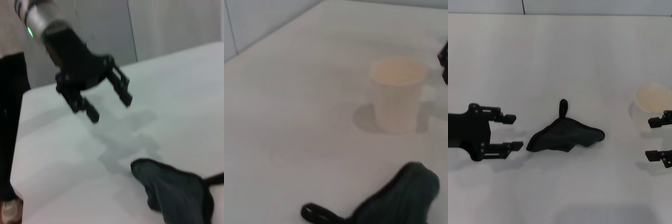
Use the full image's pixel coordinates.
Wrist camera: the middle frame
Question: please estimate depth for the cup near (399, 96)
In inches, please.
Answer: 15.5 inches

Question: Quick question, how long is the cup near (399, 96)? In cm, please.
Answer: 9.8 centimeters

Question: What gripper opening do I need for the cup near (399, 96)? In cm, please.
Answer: 6.0 centimeters

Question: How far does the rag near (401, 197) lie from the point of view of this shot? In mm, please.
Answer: 319 millimeters

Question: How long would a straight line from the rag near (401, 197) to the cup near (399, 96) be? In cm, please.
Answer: 12.0 centimeters

